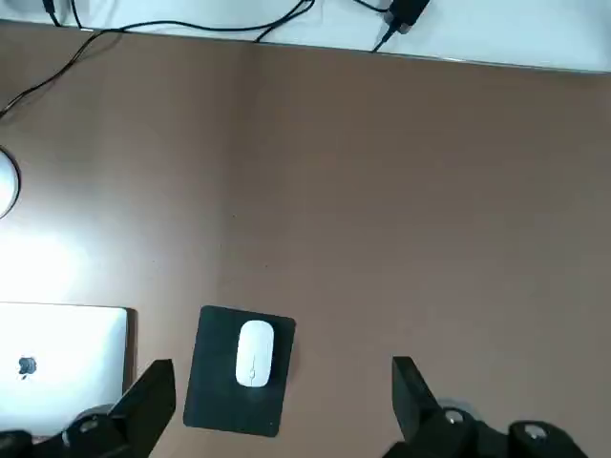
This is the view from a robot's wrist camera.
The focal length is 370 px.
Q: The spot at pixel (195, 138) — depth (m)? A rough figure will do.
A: 0.63 m
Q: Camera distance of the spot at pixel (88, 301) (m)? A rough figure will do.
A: 0.62 m
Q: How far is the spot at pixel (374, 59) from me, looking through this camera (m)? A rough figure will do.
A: 0.65 m
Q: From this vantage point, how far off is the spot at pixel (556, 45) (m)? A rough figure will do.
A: 0.67 m
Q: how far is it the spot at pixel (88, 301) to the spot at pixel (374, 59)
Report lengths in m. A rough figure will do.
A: 0.65 m
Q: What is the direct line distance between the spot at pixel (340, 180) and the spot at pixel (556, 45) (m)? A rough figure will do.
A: 0.47 m
